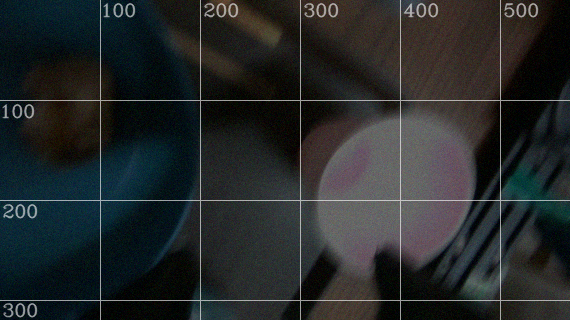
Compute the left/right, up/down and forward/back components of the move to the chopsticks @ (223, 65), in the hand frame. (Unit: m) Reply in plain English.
Seen from the gripper's frame, the fingertips reach the chopsticks @ (223, 65) by moving 0.039 meters to the left, 0.046 meters up and 0.115 meters forward.

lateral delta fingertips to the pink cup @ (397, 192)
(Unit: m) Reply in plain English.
The arm's lateral step to align the jaws with the pink cup @ (397, 192) is 0.065 meters to the right.

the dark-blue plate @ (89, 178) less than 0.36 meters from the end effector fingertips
Yep.

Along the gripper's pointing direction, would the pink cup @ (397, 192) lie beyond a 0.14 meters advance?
Nope.

